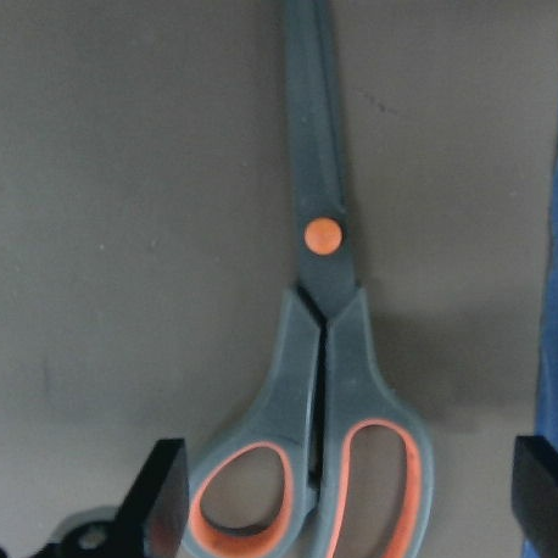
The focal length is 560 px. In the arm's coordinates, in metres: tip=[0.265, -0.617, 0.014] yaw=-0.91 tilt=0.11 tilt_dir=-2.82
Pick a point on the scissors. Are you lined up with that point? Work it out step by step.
Scissors: pixel (325, 356)
Going straight down, the gripper lands at: (345, 484)
Offset right in the image ≈ -0.006 m
Offset up in the image ≈ 0.039 m
Image right, in the arm's axes = (cos(yaw), sin(yaw)) = (cos(-0.91), sin(-0.91)) = (0.614, -0.790)
Image up, in the arm's axes = (-sin(yaw), cos(yaw)) = (0.790, 0.614)
Move = offset right · image right + offset up · image up = -0.006 · (0.614, -0.790) + 0.039 · (0.790, 0.614) = (0.027, 0.029) m
Goal = tip + move = (0.265, -0.617) + (0.027, 0.029) = (0.292, -0.588) m
Distance to move = √(0.027² + 0.029²) = 0.040 m
Lined up (within 0.02 m)? 0.040 ≥ 0.02, so no
